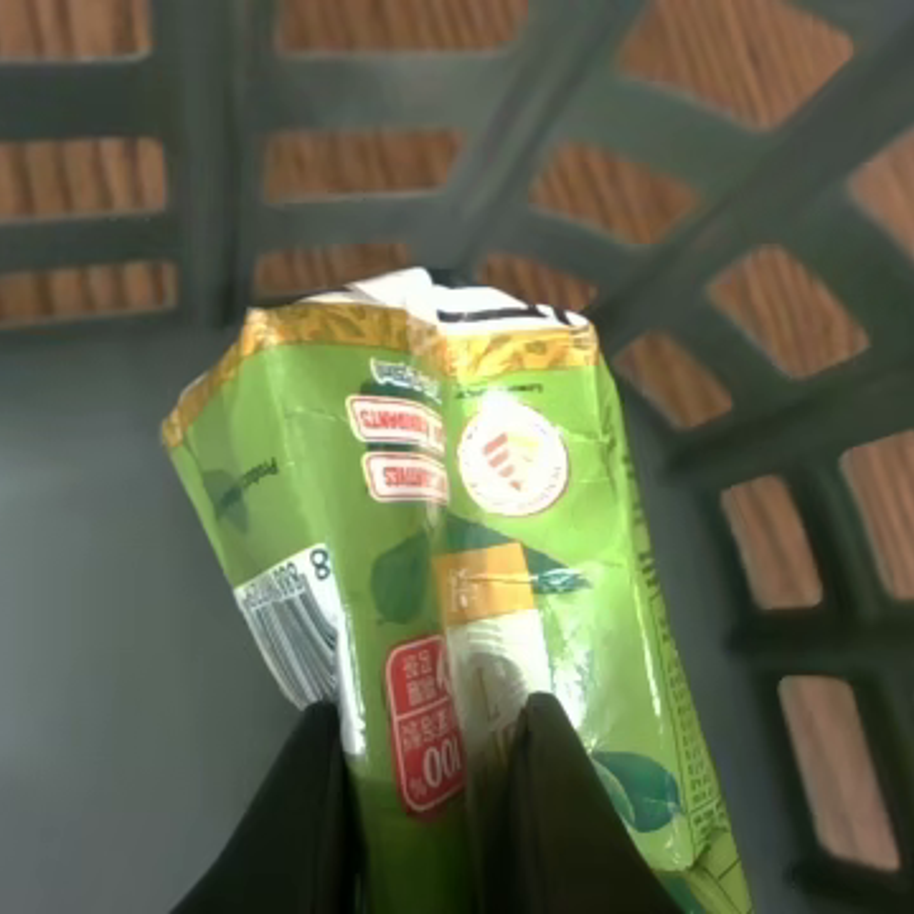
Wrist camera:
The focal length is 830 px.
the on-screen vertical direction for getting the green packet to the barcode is down
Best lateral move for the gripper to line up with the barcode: left.
